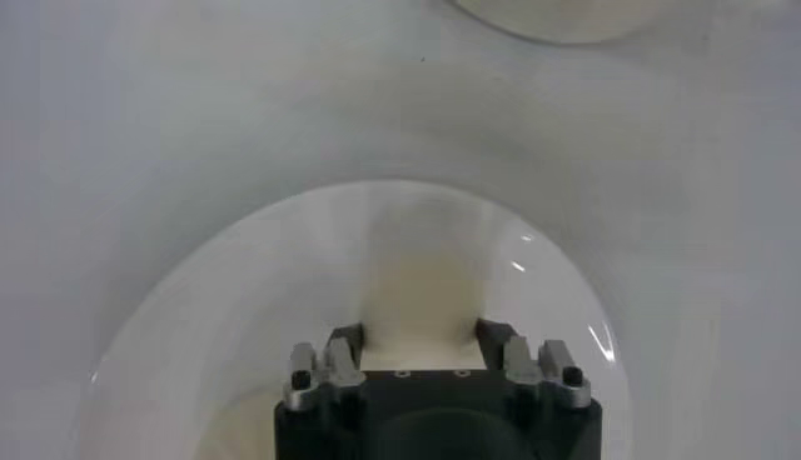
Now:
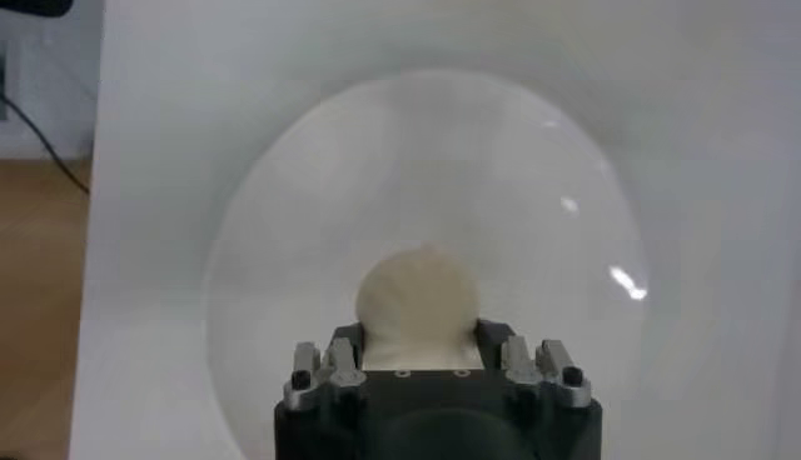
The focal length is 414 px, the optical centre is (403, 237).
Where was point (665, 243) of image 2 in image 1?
[654, 357]
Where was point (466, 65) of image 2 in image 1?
[419, 162]
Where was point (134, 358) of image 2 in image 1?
out of view
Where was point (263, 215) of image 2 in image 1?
[159, 350]
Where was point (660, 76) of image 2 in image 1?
[647, 169]
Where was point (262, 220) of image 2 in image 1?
[157, 356]
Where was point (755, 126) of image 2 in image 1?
[756, 222]
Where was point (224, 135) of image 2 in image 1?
[121, 250]
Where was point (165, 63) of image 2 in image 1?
[51, 167]
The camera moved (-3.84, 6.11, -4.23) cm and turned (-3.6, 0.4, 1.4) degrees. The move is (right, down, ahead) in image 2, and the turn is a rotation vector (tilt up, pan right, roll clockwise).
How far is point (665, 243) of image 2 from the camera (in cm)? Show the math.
In image 1: (654, 357)
Lens distortion: small
Corrected for the turn = (654, 357) rotated by (3.6, -0.4, -1.4) degrees = (649, 323)
Disparity in y = 323 - 243 = 80 px
Pixels from centre = 323 - 237 = 86 px
Depth = (focal length * move down - pixels from centre * move ahead) / disparity = (414 * 6.11 - 86 * (-4.23)) / 80 = (2529.54 - (-363.78)) / 80 = 2893.32 / 80 = 36.2 cm
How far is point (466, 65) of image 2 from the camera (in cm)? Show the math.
In image 1: (419, 162)
Lens distortion: small
Corrected for the turn = (419, 162) rotated by (3.6, -0.4, -1.4) degrees = (414, 134)
Disparity in y = 134 - 65 = 69 px
Pixels from centre = 134 - 237 = -103 px
Depth = (focal length * move down - pixels from centre * move ahead) / disparity = (414 * 6.11 - (-103) * (-4.23)) / 69 = (2529.54 - 435.69) / 69 = 2093.85 / 69 = 30.3 cm
